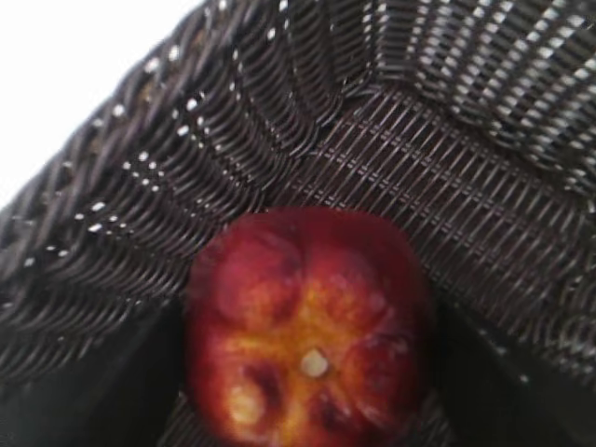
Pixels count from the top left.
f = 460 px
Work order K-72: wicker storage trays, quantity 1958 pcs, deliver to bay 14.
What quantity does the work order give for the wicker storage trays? 1958 pcs
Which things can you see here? A red and yellow apple-like fruit and a dark woven basket.
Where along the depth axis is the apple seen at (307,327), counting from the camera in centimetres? 9.9
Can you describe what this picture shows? A shiny dark red, lobed fruit with a yellow-orange patch and a pale spot in its middle sits in a dark woven basket, seen from above.
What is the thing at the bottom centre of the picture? It's a round, lobed, red and yellow object that looks like an apple or a similar fruit.
